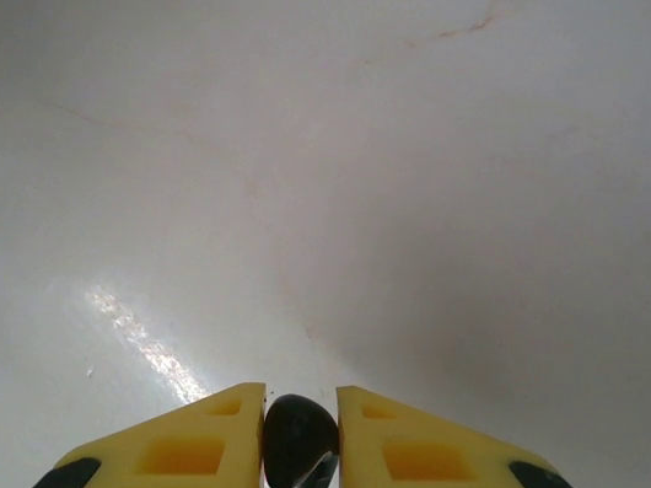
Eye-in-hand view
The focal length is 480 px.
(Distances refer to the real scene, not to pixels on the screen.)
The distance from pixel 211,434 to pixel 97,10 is 15 centimetres.
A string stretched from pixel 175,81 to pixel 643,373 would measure 15 centimetres.
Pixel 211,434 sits 7 centimetres from the camera.
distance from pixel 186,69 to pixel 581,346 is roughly 14 centimetres
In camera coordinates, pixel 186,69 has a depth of 15 centimetres.
